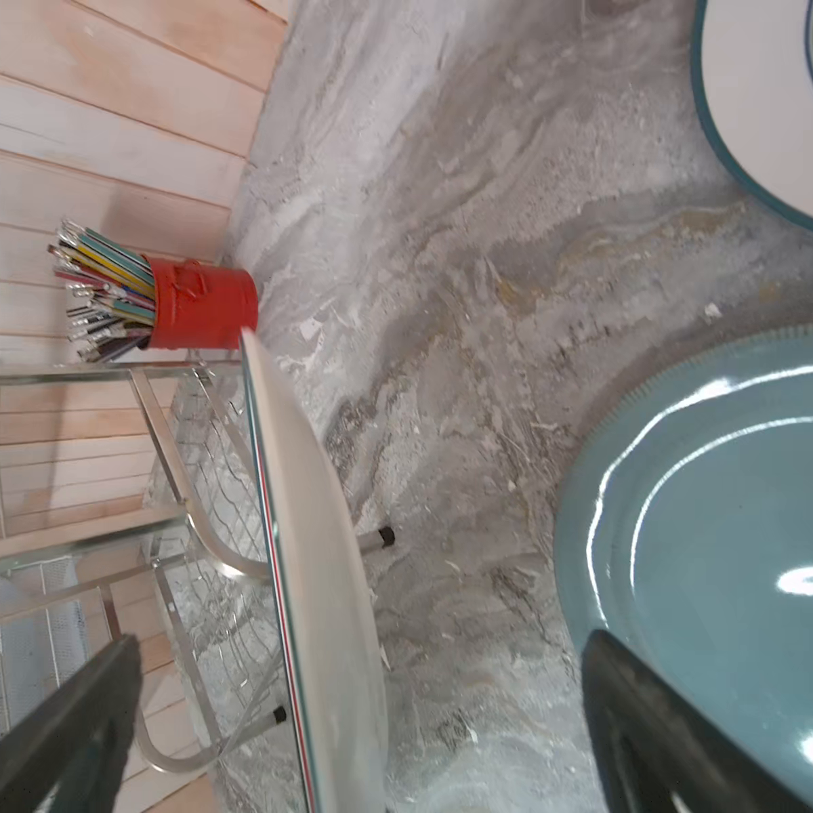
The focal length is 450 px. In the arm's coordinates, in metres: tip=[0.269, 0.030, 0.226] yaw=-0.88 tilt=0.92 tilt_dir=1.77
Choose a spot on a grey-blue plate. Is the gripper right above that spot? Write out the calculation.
Grey-blue plate: pixel (799, 534)
Going straight down, the gripper lands at: (660, 483)
Offset right in the picture ≈ 0.050 m
Offset up in the picture ≈ -0.012 m
Picture right, in the arm's axes = (cos(yaw), sin(yaw)) = (cos(-0.88), sin(-0.88)) = (0.637, -0.771)
Picture up, in the arm's axes = (-sin(yaw), cos(yaw)) = (0.771, 0.637)
Move = offset right × picture right + offset up × picture up = 0.050 × (0.637, -0.771) + (-0.012) × (0.771, 0.637) = (0.023, -0.046) m
New position = tip + move = (0.269, 0.030) + (0.023, -0.046) = (0.292, -0.016) m
Length of the move = √(0.023² + (-0.046)²) = 0.051 m
Lined up (within 0.02 m)? 0.051 ≥ 0.02, so no
